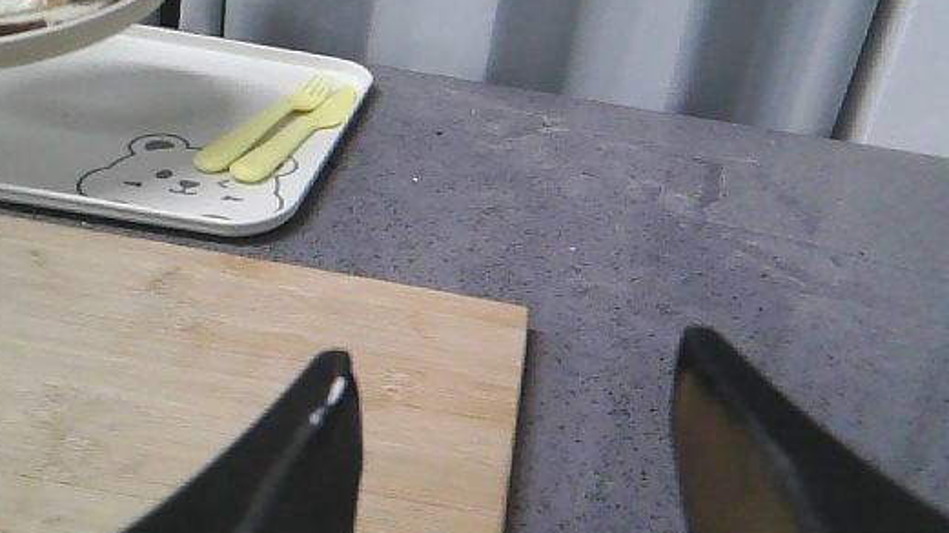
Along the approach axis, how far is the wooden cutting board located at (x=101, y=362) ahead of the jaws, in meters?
0.218 m.
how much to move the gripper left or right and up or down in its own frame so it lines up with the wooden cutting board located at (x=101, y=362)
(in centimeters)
Left by 17.0 cm; down by 13.6 cm.
